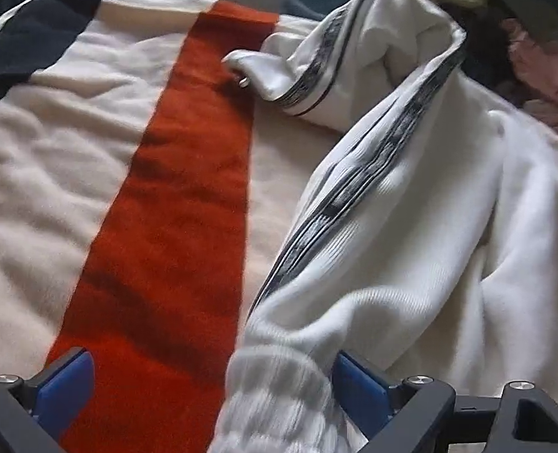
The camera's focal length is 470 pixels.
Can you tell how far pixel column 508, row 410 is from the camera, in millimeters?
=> It's about 83 mm away.
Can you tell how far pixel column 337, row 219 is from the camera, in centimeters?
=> Depth: 25 cm.
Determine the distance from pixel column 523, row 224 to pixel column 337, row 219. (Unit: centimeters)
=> They're about 18 cm apart.
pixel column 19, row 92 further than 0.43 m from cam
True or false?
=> false
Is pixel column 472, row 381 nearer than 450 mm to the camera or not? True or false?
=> true
